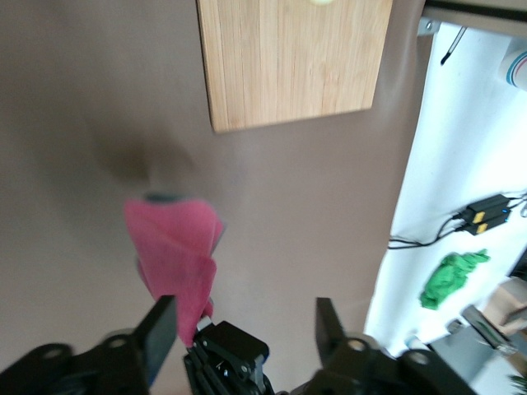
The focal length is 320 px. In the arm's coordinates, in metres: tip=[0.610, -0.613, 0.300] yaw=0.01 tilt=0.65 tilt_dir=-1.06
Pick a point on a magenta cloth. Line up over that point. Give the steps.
Magenta cloth: at (174, 236)
Going straight down, the gripper lands at: (173, 113)
Offset right in the picture ~ -0.029 m
Offset up in the picture ~ -0.059 m
Picture right, in the arm's axes = (cos(yaw), sin(yaw)) = (cos(0.01), sin(0.01)) = (1.000, 0.010)
Picture up, in the arm's axes = (-sin(yaw), cos(yaw)) = (-0.010, 1.000)
Move = offset right * picture right + offset up * picture up = -0.029 * (1.000, 0.010) + (-0.059) * (-0.010, 1.000) = (-0.028, -0.059) m
New position = tip + move = (0.610, -0.613) + (-0.028, -0.059) = (0.582, -0.672) m
Distance to move = sqrt((-0.028)**2 + (-0.059)**2) = 0.065 m
Already lined up (within 0.02 m)? 0.065 >= 0.02, so no
